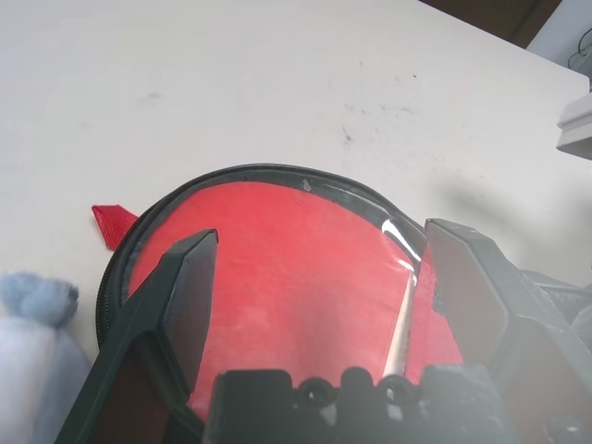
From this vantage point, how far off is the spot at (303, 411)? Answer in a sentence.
The spot at (303, 411) appears at a camera distance of 5.8 cm.
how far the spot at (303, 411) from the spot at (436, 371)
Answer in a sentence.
The distance of the spot at (303, 411) from the spot at (436, 371) is about 2.4 cm.
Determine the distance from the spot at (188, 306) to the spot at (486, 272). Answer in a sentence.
A string stretched from the spot at (188, 306) to the spot at (486, 272) would measure 7.6 cm.
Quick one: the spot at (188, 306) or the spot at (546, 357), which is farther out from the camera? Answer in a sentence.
Seen from the camera, of the spot at (546, 357) and the spot at (188, 306) the further one is the spot at (188, 306).
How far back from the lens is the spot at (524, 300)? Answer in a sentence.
Seen from the camera, the spot at (524, 300) lies at a depth of 8.0 cm.
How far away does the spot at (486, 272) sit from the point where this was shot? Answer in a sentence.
The estimated depth of the spot at (486, 272) from the camera is 9.0 cm.
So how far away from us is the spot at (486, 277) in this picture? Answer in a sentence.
The image puts the spot at (486, 277) at a depth of 8.8 cm.
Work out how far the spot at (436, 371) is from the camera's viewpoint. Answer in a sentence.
The range from the camera to the spot at (436, 371) is 6.3 cm.
